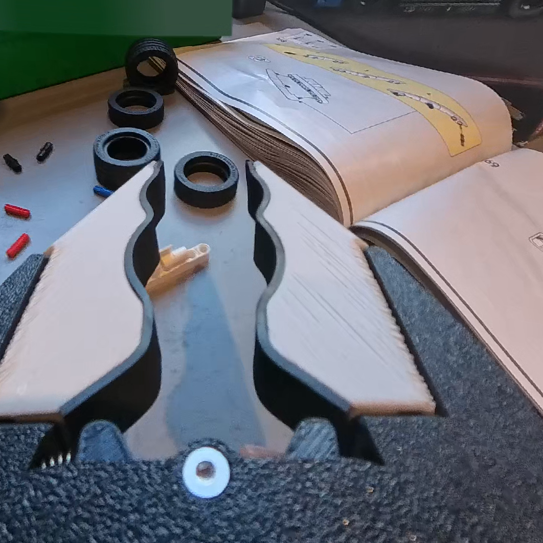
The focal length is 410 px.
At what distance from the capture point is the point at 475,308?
221mm

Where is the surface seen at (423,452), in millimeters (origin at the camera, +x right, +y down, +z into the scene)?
(20, 24, 66)

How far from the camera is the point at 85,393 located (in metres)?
0.065

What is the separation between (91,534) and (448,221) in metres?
0.249

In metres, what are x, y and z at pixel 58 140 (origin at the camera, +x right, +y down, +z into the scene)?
(-0.156, -0.097, 0.268)

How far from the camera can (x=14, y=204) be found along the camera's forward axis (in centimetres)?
22.7

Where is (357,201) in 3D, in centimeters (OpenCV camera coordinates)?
(4.9, -4.5, 25.5)

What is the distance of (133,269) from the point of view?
0.088 metres

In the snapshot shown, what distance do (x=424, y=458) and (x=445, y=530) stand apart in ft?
0.036

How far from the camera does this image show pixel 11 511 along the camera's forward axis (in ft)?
0.160

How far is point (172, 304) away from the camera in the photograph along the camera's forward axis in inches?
8.35

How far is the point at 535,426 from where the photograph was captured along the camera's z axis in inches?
2.83

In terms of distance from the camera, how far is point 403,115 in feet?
0.960

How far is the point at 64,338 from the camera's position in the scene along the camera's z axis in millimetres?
72
